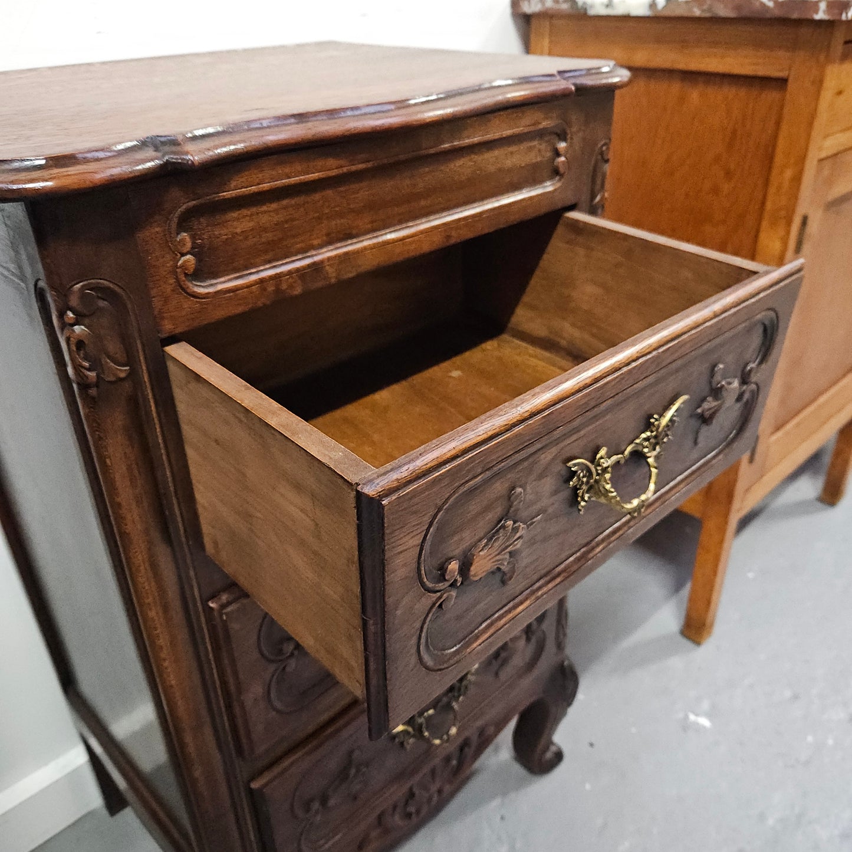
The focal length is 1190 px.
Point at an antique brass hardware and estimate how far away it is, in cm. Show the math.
Position in the image: (604, 463)
Edge pixels: (576, 507), (688, 398)
Size in the image = √((688 - 576)² + (507 - 398)²) = 156 px
True size ≈ 10.0 cm
Distance from the camera = focal length · true size / size in the image = 1190 · 10.0 / 156 = 76.3 cm
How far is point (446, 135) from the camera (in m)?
0.771
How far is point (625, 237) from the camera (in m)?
0.870
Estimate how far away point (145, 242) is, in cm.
66.7
